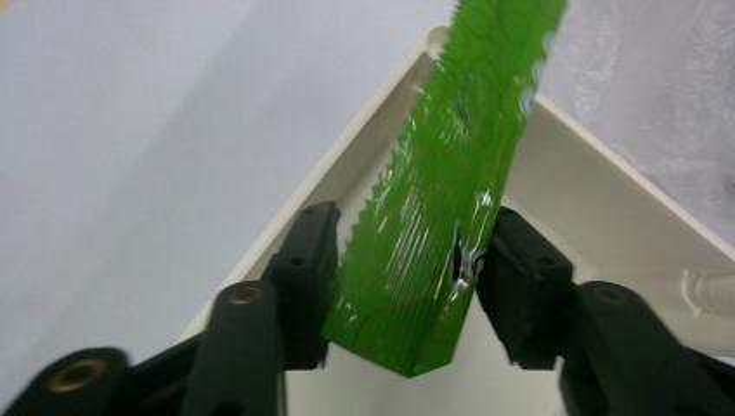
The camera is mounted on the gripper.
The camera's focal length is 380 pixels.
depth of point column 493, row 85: 83 mm
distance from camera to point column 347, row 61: 230 mm
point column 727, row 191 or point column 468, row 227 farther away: point column 727, row 191
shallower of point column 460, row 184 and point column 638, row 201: point column 460, row 184
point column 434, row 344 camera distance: 81 mm
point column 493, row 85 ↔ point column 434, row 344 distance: 58 mm
